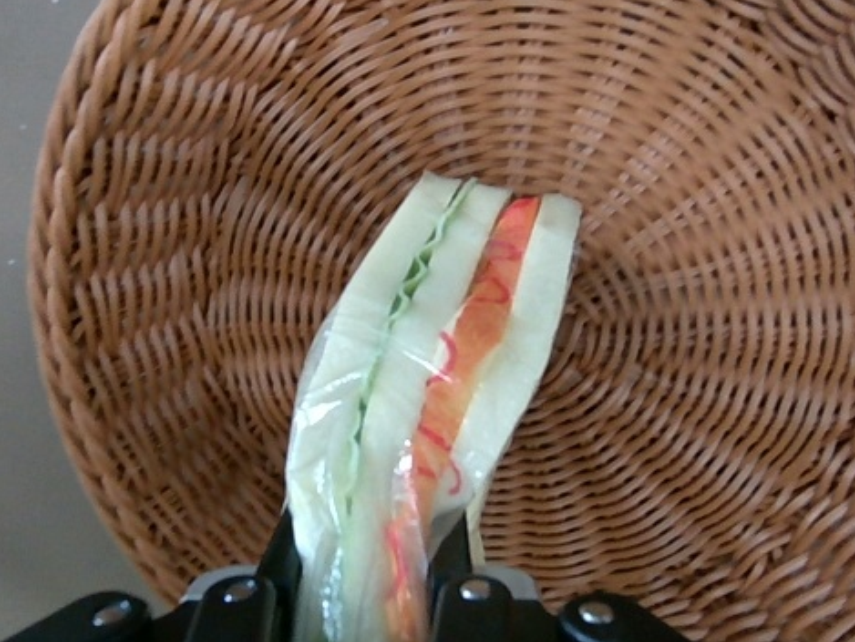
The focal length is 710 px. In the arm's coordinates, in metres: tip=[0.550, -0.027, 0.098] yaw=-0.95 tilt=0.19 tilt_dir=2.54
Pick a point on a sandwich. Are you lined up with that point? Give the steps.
Sandwich: pixel (436, 354)
Going straight down, the gripper lands at: (379, 535)
Gap right in the image ≈ 0.013 m
Gap up in the image ≈ 0.042 m
Image right, in the arm's axes = (cos(yaw), sin(yaw)) = (cos(-0.95), sin(-0.95)) = (0.582, -0.813)
Image up, in the arm's axes = (-sin(yaw), cos(yaw)) = (0.813, 0.582)
Move = gap right × image right + gap up × image up = 0.013 × (0.582, -0.813) + 0.042 × (0.813, 0.582) = (0.042, 0.014) m
Target = tip + move = (0.550, -0.027) + (0.042, 0.014) = (0.592, -0.013) m
Length of the move = √(0.042² + 0.014²) = 0.044 m
Lined up (within 0.02 m)? 0.044 ≥ 0.02, so no
